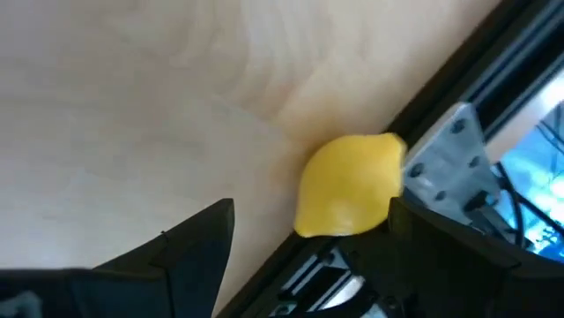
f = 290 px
To line up with the gripper, the metal bracket should be shifted sideways, as seen in the image, to the left.
If the yellow fruit near [351, 177] were picked up and set down at the metal bracket, it would have traveled across the image to the right.
